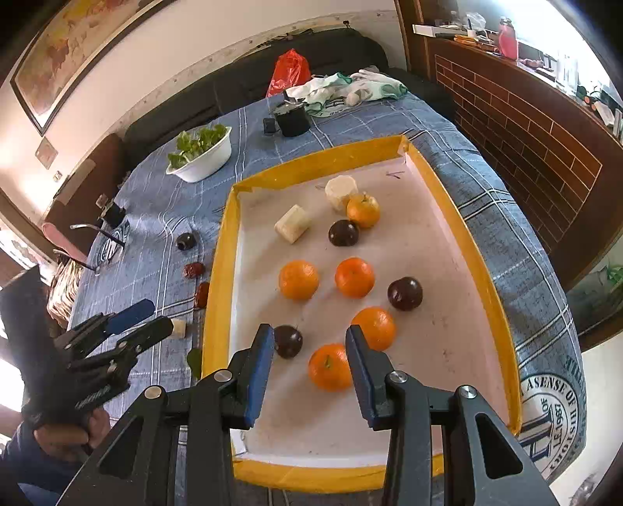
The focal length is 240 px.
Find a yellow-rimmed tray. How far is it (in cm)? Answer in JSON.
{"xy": [310, 440], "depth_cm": 15.9}
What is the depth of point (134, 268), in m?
0.352
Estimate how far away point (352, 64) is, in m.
1.016
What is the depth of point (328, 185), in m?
0.246
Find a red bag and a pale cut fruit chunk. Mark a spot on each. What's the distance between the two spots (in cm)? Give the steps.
Red bag: at (291, 72), depth ~ 76.0 cm
Pale cut fruit chunk: at (295, 222), depth ~ 24.4 cm
Difference across the image ~ 78.1 cm
Depth difference = 76.0 - 24.4 = 51.6 cm
Distance = sqrt(difference across the image**2 + depth difference**2) = sqrt(78.1**2 + 51.6**2) = 93.6 cm
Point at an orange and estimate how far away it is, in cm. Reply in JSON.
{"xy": [377, 325], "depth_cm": 16.5}
